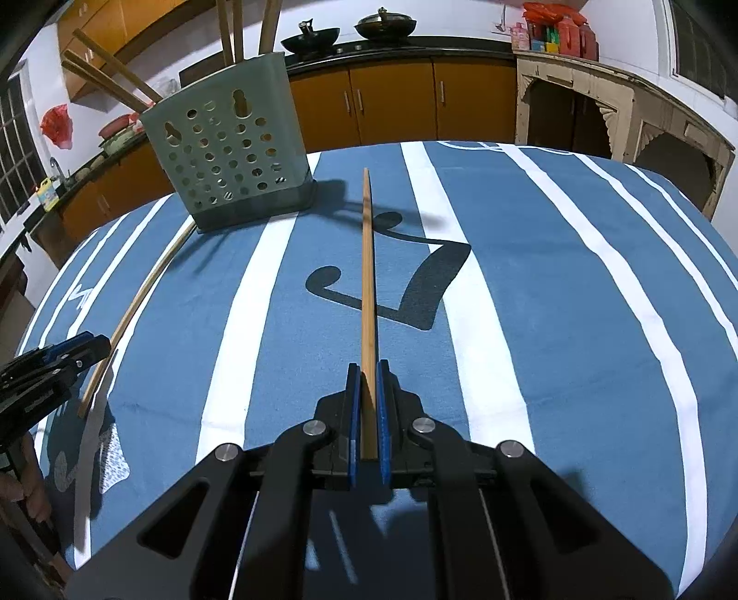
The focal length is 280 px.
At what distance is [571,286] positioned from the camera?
148mm

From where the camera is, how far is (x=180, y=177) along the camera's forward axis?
203 mm

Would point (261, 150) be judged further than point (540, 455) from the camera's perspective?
Yes

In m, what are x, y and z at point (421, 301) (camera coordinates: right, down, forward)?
(0.030, 0.001, 0.158)

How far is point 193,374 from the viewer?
143 mm

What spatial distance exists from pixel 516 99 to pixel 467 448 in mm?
1530

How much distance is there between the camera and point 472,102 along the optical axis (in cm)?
104.1

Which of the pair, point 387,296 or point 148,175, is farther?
point 148,175

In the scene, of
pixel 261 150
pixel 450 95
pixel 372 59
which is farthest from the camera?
pixel 450 95

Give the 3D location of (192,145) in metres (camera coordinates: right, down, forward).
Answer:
(-0.148, -0.130, 0.180)

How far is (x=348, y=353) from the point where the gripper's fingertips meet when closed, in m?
0.02

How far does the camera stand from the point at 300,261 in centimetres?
19.4

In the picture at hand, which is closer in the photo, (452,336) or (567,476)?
(567,476)

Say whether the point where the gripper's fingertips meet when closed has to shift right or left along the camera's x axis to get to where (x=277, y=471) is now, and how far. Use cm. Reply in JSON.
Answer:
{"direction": "left", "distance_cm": 2.2}

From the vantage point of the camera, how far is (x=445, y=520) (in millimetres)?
41

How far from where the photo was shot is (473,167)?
0.27 metres

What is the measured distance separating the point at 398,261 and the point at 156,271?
0.23 meters

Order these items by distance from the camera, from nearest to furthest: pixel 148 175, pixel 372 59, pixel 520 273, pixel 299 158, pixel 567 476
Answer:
pixel 567 476
pixel 520 273
pixel 299 158
pixel 372 59
pixel 148 175

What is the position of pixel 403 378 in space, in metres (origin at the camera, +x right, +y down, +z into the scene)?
(0.016, 0.036, 0.129)

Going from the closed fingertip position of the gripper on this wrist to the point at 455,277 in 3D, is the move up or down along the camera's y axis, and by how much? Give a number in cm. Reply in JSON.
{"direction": "up", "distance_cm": 5.0}

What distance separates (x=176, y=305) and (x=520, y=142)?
148.0 cm

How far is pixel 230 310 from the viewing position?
0.17 m

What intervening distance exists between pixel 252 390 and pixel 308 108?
53.72 inches

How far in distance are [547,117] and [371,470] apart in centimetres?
164.8

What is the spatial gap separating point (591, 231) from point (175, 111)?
1.170ft

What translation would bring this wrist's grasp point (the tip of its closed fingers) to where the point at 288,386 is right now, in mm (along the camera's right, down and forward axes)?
(-41, 6, 4)

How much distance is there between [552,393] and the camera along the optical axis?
0.360ft
